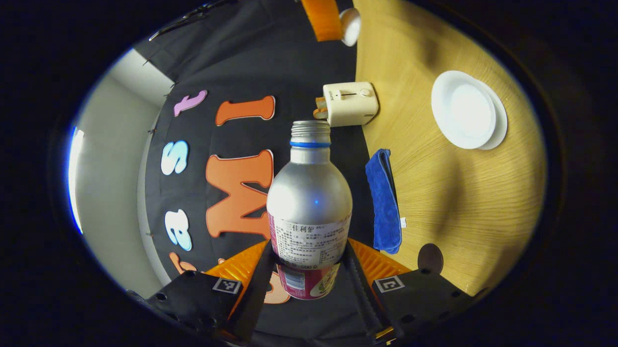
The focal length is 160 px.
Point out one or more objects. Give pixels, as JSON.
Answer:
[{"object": "white teacup", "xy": [463, 111]}, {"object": "coaster", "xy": [430, 257]}, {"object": "silver water bottle", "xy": [310, 193]}]

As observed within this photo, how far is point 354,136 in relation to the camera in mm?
550

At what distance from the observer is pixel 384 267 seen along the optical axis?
80mm

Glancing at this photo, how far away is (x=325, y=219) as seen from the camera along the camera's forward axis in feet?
0.283

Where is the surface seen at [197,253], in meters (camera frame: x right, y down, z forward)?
(-0.415, 0.339, 0.410)

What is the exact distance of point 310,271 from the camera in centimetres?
9.5

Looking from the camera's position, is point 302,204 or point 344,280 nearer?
point 302,204

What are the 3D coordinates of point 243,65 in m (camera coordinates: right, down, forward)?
(-0.293, -0.564, 0.512)

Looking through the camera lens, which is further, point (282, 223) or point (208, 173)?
point (208, 173)

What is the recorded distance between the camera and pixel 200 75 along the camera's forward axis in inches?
21.46

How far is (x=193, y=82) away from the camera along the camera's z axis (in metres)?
0.548

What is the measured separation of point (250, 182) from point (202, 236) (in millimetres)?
300

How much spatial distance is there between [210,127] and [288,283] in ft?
2.037

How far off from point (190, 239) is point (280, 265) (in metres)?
0.561

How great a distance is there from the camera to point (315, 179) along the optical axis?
91 millimetres

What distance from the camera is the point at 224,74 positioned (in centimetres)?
53.2

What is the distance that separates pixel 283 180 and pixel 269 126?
1.513 feet
